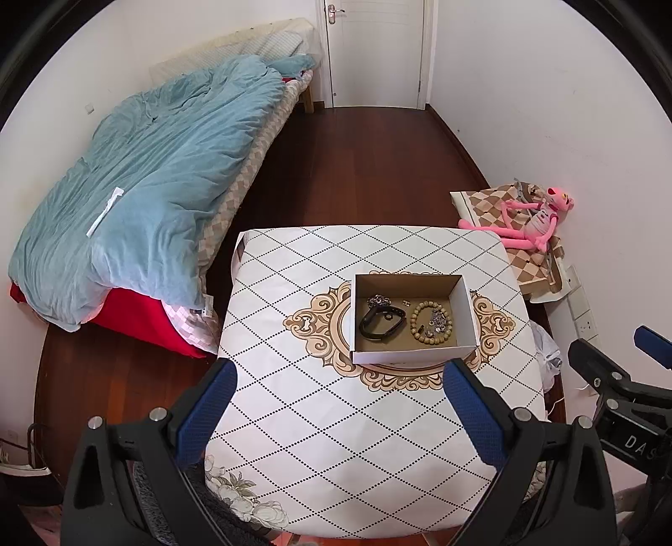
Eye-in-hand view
Q: How far from the camera would you say pixel (471,459) is?
A: 287mm
Q: I'd like to know which is nearer the camera: pixel (254,253) or pixel (232,341).
A: Pixel (232,341)
Q: So how far away from us is pixel (552,262) in this picture?
A: 690mm
Q: Which one's further back, pixel (473,483) or pixel (266,238)?
A: Pixel (266,238)
Q: Give me the range from the camera to pixel (268,404).
A: 354mm
